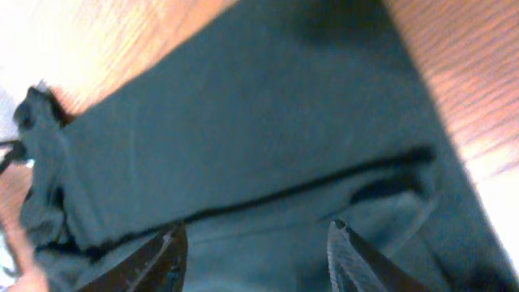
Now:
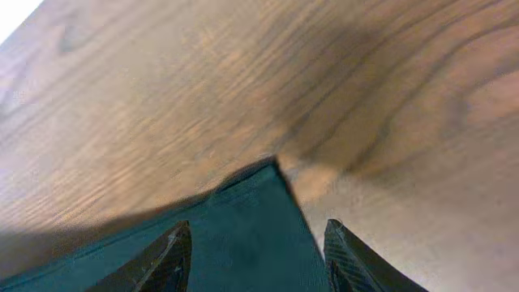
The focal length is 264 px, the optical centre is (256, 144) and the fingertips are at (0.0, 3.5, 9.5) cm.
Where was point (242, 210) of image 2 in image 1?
out of view
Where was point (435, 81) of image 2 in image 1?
out of view
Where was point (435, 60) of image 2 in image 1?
out of view
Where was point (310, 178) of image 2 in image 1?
out of view
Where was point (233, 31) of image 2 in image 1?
out of view
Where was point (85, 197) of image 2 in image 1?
[129, 34]
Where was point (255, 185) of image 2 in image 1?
out of view
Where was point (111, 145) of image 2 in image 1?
out of view
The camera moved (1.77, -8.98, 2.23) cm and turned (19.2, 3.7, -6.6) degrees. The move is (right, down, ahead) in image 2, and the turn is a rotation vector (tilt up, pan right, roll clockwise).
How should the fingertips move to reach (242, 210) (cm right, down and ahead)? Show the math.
Match in image 1: out of view, so can't triangulate
Estimated depth ≈ 18.6 cm
Right of the camera = (x - centre x) · depth / focal length = (242 - 256) · 18.6 / 264 = -1.0 cm
Down from the camera = (y - centre y) · depth / focal length = (210 - 144) · 18.6 / 264 = 4.7 cm
Offset = (right, down, depth) - fingertips = (-1.0, 4.7, 18.6) - (0.0, 3.5, 9.5) = (-1.0, 1.2, 9.1) cm
Between the fingers? no
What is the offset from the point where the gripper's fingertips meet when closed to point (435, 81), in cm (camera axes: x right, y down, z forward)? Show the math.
Match in image 1: out of view, so can't triangulate
Estimated depth ≈ 15.1 cm
Right of the camera = (x - centre x) · depth / focal length = (435 - 256) · 15.1 / 264 = 10.2 cm
Down from the camera = (y - centre y) · depth / focal length = (81 - 144) · 15.1 / 264 = -3.6 cm
Offset = (right, down, depth) - fingertips = (10.2, -3.6, 15.1) - (0.0, 3.5, 9.5) = (10.2, -7.1, 5.6) cm
Between the fingers? no
